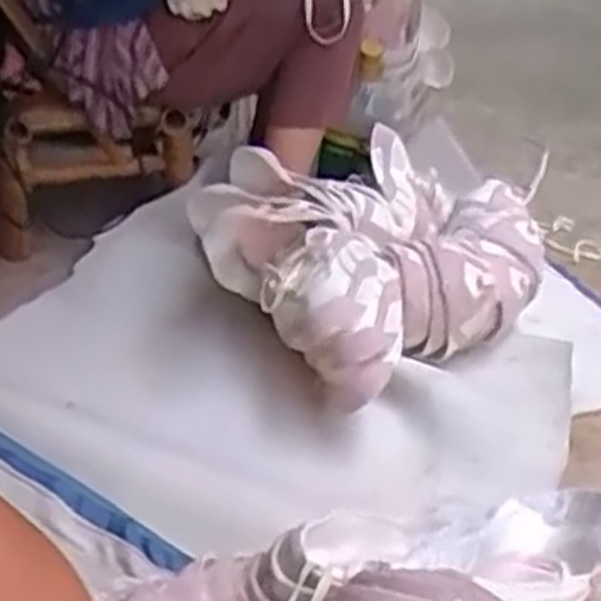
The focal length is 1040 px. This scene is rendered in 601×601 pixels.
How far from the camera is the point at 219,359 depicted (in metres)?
1.419

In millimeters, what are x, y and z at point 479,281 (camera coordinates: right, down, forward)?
(233, -24, 1336)

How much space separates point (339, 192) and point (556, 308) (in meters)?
0.411

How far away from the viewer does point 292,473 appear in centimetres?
128.0

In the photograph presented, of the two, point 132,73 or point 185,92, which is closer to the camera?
point 132,73

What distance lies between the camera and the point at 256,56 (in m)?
1.556

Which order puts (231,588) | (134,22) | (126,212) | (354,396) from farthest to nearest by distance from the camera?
(126,212) → (134,22) → (354,396) → (231,588)

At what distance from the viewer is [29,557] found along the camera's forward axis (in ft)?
1.000

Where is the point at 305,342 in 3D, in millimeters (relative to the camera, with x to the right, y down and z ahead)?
(7, 50, 1239)

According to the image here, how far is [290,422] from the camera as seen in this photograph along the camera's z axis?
4.354ft

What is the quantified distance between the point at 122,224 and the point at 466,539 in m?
0.931

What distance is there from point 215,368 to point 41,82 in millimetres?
478

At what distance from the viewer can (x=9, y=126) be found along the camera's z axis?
1.472m

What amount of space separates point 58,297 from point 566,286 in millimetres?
796

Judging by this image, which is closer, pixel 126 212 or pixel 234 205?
pixel 234 205

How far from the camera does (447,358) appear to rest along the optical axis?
54.08 inches

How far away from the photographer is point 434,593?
638 mm

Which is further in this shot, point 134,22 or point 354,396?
point 134,22

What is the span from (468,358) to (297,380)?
23.0 cm

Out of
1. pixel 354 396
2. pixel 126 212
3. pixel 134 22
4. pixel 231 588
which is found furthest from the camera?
pixel 126 212

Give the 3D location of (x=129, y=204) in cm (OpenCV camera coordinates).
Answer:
(-25.4, -14.4, 156.3)

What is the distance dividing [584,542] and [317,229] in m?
0.672

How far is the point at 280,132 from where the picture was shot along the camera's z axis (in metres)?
1.602
